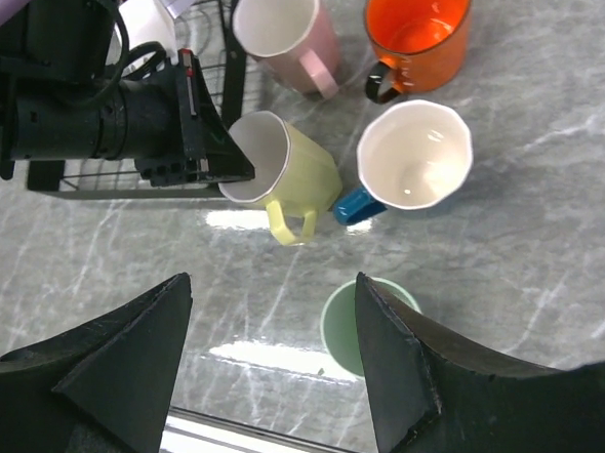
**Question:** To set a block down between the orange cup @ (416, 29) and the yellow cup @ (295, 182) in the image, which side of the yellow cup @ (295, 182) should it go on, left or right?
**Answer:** right

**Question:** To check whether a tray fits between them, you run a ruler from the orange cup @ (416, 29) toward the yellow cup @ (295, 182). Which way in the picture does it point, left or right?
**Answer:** left

